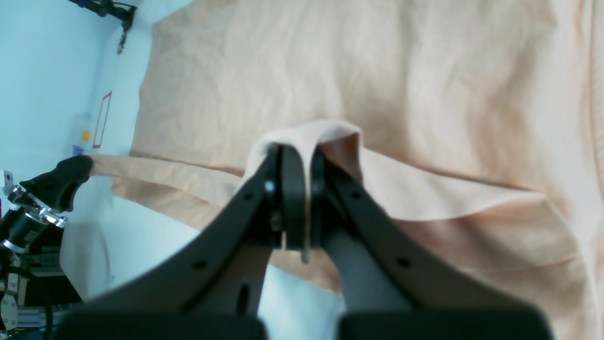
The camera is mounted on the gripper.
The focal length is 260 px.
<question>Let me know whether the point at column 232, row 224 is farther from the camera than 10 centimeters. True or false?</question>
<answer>false</answer>
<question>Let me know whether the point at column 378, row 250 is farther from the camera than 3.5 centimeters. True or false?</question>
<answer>true</answer>
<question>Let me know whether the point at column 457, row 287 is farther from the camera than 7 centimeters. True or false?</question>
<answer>false</answer>
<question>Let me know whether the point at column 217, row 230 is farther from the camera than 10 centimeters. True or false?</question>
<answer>false</answer>
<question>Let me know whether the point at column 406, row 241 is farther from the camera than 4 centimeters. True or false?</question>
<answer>true</answer>
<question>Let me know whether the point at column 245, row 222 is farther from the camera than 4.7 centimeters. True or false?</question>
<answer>true</answer>
